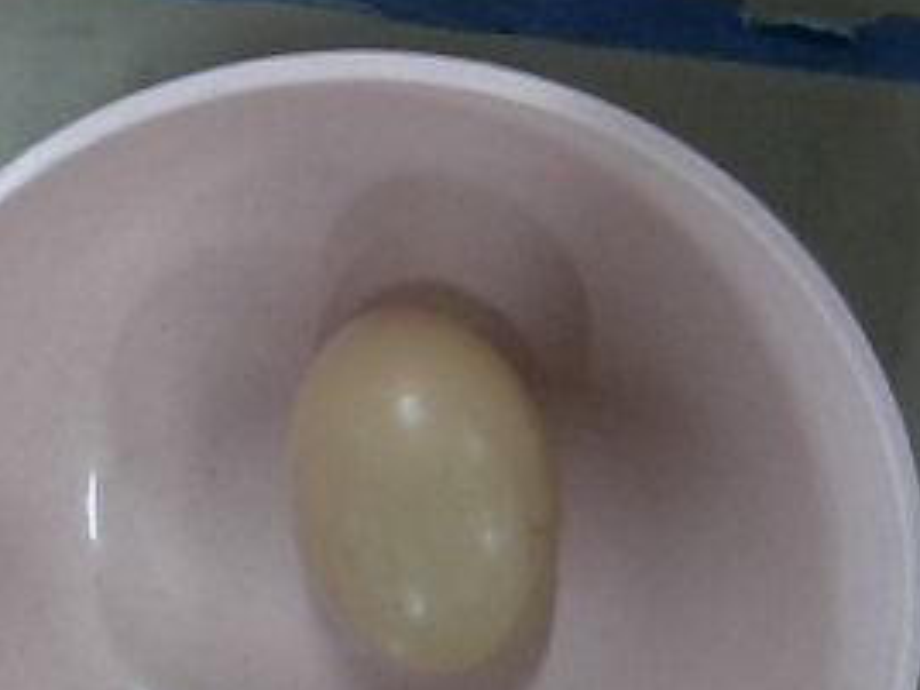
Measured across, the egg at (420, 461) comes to 0.038 m.
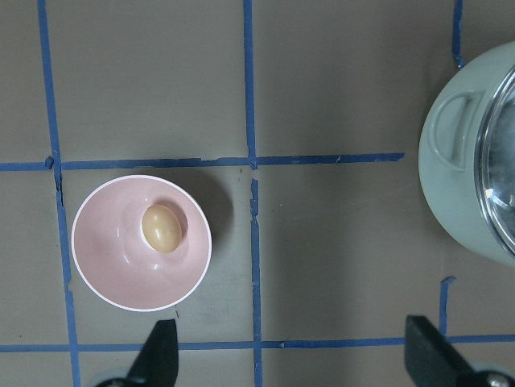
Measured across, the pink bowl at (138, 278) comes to 0.148 m.
